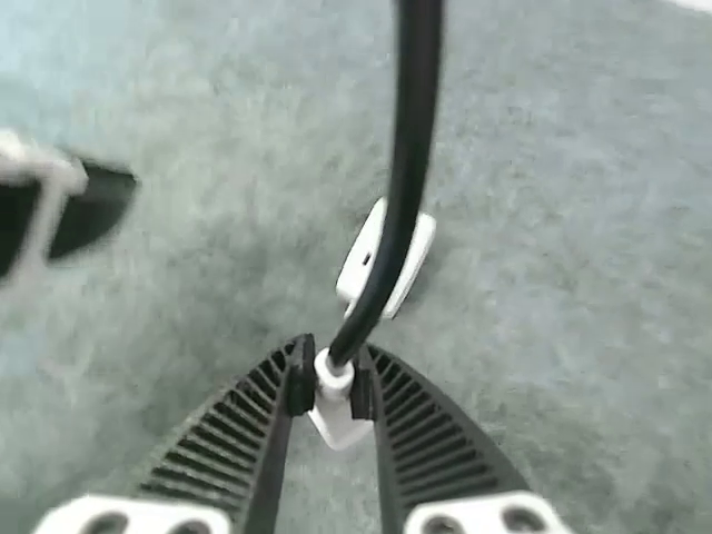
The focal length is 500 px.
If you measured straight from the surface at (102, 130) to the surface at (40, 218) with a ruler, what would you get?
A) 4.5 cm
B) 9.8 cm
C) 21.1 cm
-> C
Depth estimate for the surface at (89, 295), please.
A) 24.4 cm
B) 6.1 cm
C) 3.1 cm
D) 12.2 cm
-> A
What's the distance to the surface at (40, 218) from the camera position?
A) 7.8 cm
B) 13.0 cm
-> B
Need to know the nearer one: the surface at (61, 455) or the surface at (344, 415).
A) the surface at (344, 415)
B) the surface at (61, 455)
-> A
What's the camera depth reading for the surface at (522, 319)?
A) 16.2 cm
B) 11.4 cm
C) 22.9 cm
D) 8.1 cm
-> C
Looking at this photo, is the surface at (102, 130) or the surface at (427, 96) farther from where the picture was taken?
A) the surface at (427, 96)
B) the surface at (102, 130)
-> B
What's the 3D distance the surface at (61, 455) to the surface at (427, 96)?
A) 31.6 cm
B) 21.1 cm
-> B
